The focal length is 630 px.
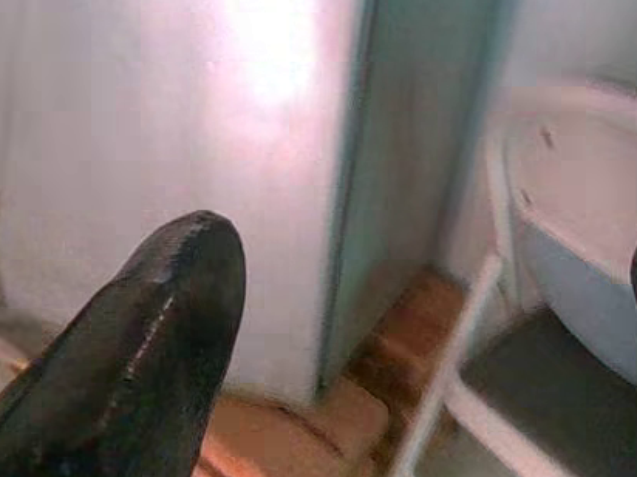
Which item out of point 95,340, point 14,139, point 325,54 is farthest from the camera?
point 14,139

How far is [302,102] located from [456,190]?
0.51 metres

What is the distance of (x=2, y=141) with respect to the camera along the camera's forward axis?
82.2 centimetres

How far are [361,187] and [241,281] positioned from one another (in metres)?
0.57

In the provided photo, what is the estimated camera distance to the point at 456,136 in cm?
91.8

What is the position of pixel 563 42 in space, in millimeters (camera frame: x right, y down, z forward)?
(354, -285, 864)

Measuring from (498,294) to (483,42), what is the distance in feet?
1.27

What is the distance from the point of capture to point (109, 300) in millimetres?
75

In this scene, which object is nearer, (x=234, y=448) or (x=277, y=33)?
(x=277, y=33)

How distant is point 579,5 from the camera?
840 millimetres

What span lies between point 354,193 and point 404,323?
1.341 feet

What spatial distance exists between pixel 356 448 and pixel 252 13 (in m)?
0.56

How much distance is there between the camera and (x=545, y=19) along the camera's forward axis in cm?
86.4

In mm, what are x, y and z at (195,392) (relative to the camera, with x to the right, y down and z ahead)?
(-15, 19, 81)

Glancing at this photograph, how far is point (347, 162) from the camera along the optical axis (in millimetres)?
608

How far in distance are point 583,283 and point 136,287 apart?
547mm

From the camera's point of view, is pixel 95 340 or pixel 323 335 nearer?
pixel 95 340

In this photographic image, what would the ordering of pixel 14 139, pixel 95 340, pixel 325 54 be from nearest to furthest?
pixel 95 340, pixel 325 54, pixel 14 139

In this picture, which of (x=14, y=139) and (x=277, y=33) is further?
(x=14, y=139)

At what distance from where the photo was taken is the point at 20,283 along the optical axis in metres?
0.97

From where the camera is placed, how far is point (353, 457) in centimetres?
82.3

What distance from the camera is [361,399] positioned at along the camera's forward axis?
89.6 centimetres

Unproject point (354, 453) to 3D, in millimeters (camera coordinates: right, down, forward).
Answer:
(49, 283, 828)
